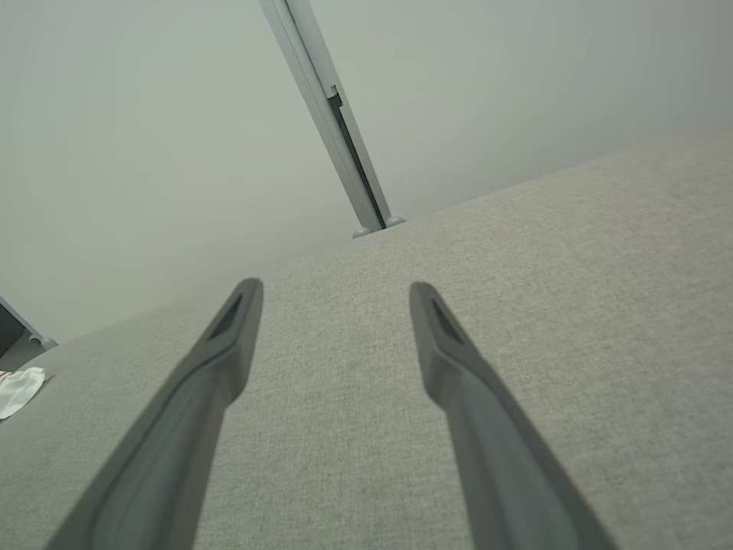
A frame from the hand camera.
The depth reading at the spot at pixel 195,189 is 70.5 centimetres.
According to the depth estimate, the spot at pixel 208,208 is 72.8 centimetres from the camera.
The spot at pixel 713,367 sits 17.8 centimetres from the camera.
